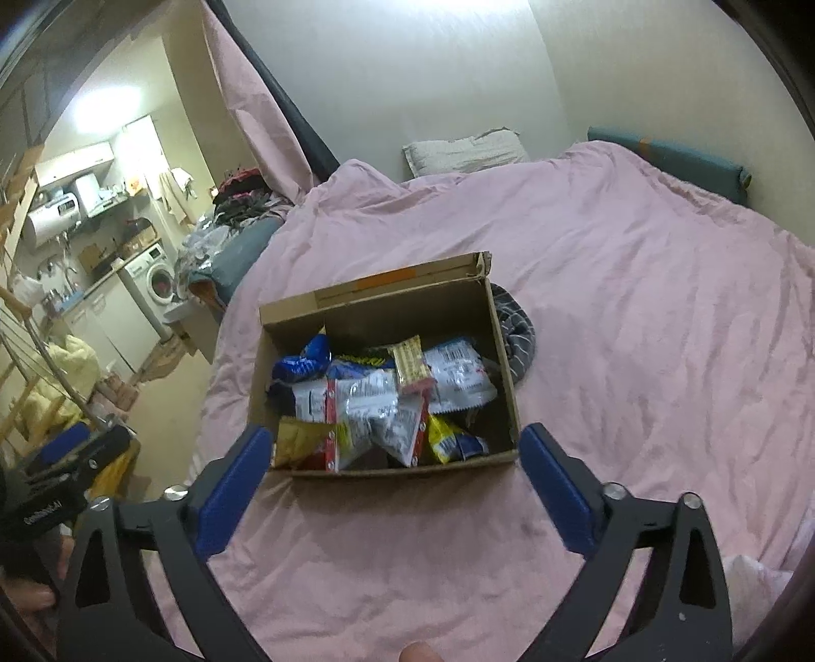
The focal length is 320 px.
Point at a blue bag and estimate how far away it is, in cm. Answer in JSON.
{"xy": [300, 364], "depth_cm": 33.9}
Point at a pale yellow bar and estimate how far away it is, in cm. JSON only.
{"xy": [410, 364], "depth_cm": 29.3}
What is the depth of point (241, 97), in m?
0.834
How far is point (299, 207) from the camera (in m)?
0.925
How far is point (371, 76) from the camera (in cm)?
121.6
